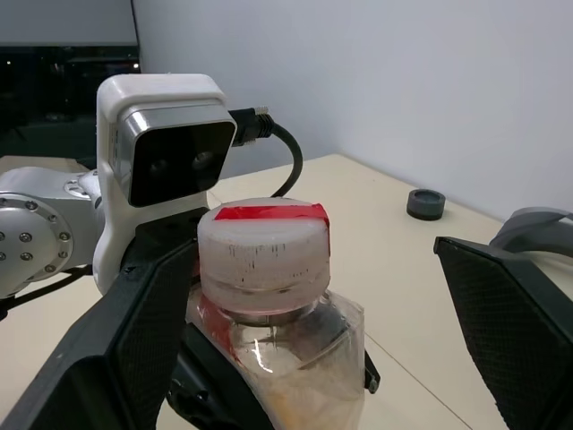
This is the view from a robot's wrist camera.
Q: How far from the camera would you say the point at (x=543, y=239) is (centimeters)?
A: 46.8 cm
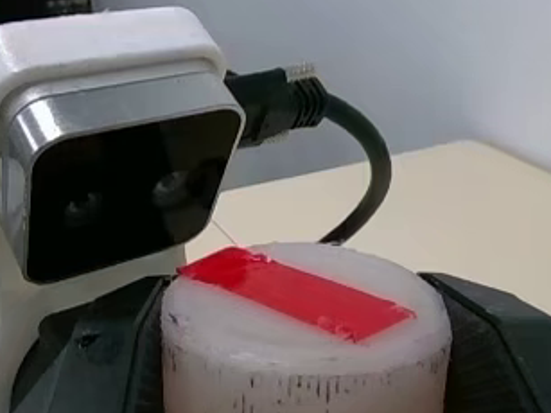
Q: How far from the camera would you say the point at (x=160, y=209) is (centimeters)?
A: 13.6 cm
